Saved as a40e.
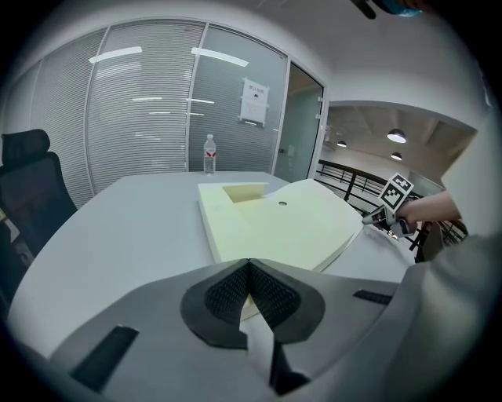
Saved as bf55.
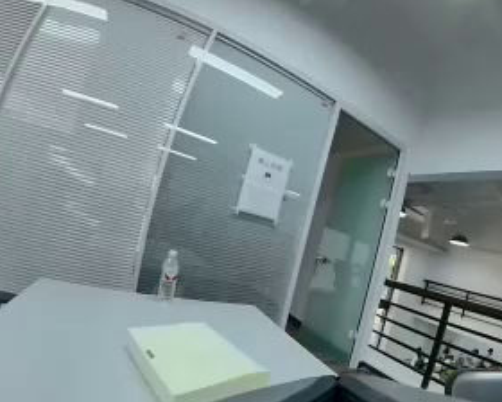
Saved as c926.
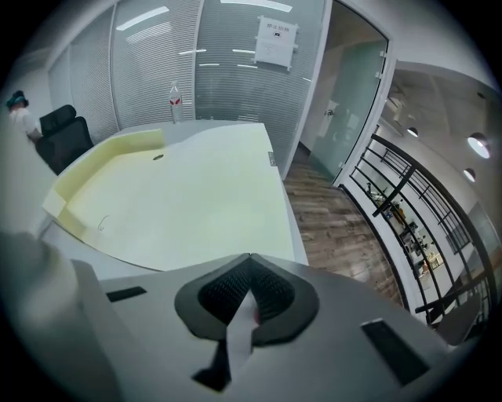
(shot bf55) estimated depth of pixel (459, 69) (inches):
87.7
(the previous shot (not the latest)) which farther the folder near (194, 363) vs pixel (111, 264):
pixel (111, 264)
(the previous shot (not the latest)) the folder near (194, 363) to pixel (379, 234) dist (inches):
89.2
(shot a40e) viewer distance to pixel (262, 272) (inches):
3.4
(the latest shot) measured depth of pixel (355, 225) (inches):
44.7
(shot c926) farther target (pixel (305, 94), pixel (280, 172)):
pixel (280, 172)
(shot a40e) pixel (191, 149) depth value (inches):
41.1
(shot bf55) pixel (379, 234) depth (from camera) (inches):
93.4
